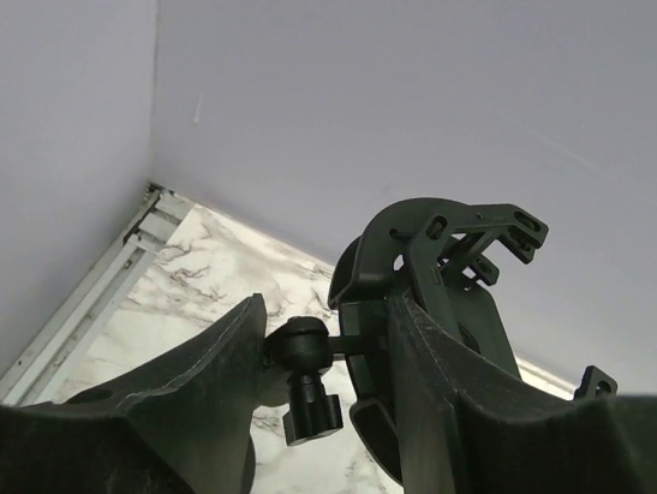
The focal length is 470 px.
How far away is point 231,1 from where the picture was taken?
0.326 metres

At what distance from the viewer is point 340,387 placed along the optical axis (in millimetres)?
430

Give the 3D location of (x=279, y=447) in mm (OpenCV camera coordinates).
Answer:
(-40, 165, 385)

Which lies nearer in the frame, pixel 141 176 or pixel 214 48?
pixel 214 48

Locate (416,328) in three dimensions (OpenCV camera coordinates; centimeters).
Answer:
(2.1, 2.0, 11.3)

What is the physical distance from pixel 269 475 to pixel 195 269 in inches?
7.54

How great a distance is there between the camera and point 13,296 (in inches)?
13.60

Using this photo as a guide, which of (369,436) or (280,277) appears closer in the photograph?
(369,436)

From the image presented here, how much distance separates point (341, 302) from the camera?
16.1 cm

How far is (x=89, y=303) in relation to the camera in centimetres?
41.7

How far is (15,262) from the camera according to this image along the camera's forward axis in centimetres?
32.8

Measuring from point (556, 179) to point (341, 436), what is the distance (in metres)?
0.276

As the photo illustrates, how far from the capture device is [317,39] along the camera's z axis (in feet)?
1.070

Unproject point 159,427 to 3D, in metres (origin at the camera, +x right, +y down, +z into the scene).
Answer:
(-0.024, 0.026, 0.067)

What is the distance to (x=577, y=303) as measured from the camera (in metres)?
0.433

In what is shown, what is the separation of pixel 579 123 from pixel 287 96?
8.36 inches

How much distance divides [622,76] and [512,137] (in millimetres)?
77

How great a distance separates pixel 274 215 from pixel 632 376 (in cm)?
41.8

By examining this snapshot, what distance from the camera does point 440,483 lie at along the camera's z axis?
0.239 ft

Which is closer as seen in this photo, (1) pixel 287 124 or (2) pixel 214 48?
(2) pixel 214 48

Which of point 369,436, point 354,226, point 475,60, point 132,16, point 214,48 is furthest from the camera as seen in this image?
point 354,226

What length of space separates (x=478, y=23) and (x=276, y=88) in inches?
6.15

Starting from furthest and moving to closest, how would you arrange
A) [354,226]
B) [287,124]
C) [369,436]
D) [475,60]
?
1. [354,226]
2. [287,124]
3. [475,60]
4. [369,436]
